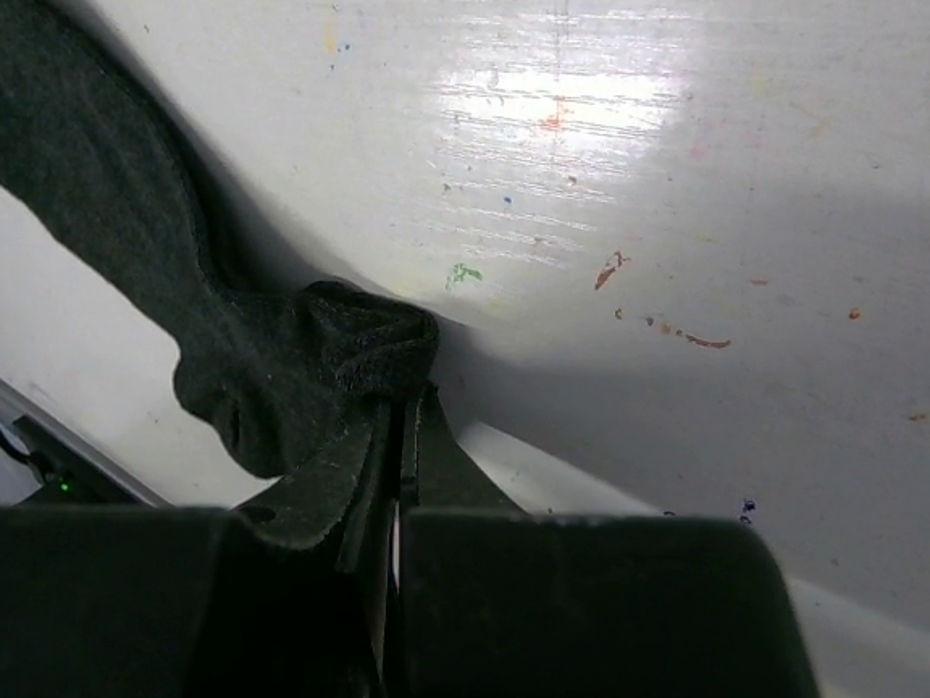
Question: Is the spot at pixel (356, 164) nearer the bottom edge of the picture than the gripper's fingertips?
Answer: no

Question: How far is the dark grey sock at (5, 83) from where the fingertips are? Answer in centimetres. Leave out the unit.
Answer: 15.9

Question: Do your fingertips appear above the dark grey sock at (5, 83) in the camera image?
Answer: no

